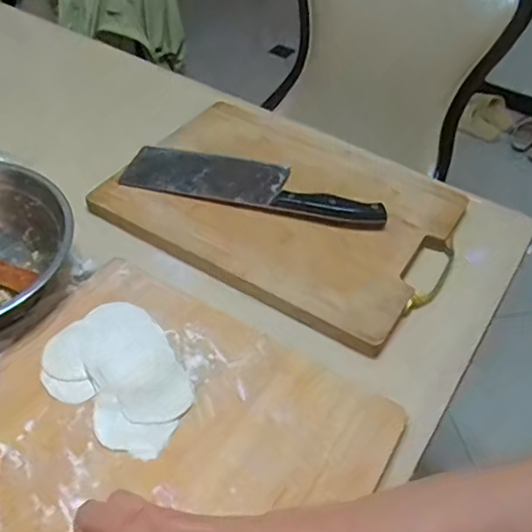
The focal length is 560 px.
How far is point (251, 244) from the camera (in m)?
0.619
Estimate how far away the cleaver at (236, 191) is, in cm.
62.7
